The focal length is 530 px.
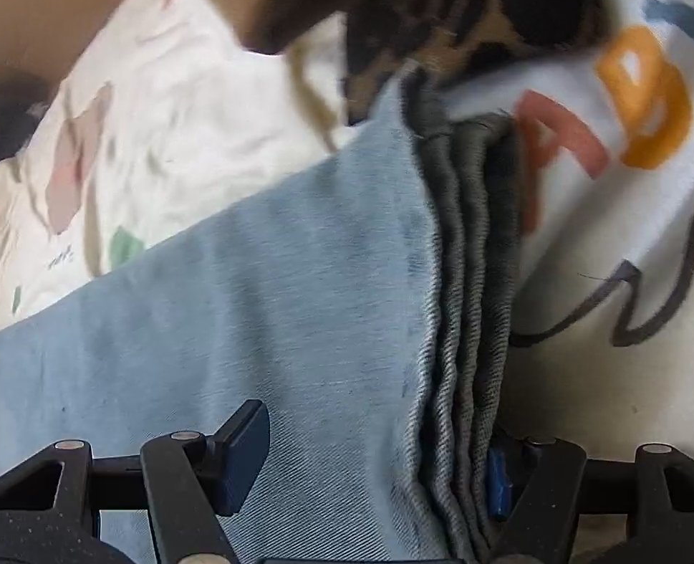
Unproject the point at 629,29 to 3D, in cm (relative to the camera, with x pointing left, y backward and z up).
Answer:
(-7.8, -12.4, 7.1)

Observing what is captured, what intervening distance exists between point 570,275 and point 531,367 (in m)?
0.027

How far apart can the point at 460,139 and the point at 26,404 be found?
0.496 meters

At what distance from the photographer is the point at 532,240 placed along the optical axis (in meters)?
0.137

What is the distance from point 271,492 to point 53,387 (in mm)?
310

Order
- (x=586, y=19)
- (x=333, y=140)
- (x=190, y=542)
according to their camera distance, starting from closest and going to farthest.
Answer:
1. (x=190, y=542)
2. (x=586, y=19)
3. (x=333, y=140)

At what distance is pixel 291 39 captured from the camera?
7.30 inches

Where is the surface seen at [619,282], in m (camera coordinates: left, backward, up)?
(-0.068, -0.123, 0.000)

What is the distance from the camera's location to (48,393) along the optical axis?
15.71 inches

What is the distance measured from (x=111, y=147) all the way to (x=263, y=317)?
0.988 ft

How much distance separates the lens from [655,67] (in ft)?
0.388

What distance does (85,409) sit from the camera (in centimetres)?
32.9

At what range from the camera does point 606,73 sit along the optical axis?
0.420ft

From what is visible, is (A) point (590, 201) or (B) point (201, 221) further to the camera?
(B) point (201, 221)

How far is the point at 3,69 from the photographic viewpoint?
74.3cm

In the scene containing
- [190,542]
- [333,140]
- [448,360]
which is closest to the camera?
[190,542]

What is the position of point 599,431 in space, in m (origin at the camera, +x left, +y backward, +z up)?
(-0.064, -0.123, -0.038)

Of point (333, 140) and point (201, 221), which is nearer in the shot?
point (333, 140)

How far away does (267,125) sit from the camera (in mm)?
232

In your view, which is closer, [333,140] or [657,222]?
[657,222]

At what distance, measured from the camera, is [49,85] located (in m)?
0.802

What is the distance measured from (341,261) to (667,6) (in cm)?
13.0

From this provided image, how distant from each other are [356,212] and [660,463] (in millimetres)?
116
